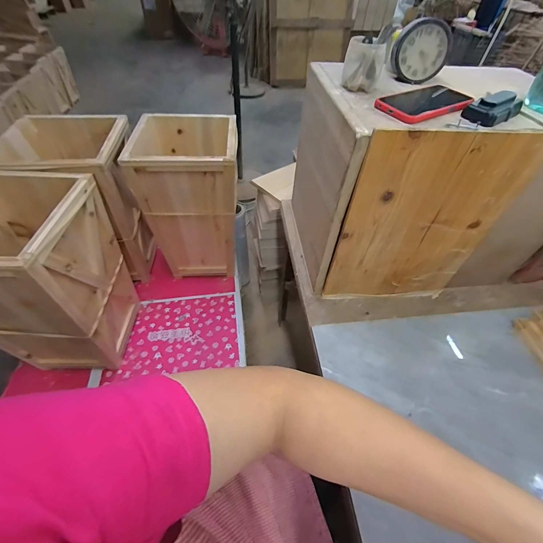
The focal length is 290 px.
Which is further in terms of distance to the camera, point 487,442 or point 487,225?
point 487,225

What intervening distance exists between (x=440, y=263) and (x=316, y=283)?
10.21 inches

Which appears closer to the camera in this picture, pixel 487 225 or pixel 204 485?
pixel 204 485

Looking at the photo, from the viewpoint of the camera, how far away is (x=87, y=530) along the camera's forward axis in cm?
12.8

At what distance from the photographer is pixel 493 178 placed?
1.429 ft

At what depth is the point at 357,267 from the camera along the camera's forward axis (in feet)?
1.891

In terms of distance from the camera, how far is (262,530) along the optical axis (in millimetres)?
446

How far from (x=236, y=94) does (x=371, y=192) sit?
1.441 m

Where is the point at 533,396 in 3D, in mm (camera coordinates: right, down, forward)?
(479, 228, 517)

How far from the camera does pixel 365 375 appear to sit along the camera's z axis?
1.726 feet

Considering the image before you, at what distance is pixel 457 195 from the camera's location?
1.485ft

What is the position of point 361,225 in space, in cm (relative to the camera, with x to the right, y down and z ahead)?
(15.7, -8.1, 49.1)

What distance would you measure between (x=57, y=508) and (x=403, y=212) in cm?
51.0

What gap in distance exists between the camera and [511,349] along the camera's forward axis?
1.896ft

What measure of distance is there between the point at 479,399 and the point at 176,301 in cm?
80.7

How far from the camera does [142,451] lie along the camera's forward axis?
0.517 feet

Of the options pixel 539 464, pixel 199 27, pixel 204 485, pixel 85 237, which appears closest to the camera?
pixel 204 485

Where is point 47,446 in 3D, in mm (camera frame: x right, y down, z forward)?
(-105, 82, 137)

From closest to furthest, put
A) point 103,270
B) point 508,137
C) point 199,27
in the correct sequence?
point 508,137, point 103,270, point 199,27

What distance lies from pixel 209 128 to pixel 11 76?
7.051 ft

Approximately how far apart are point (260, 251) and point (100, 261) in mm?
587

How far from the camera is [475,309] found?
642 mm

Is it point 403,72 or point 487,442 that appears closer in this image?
point 487,442
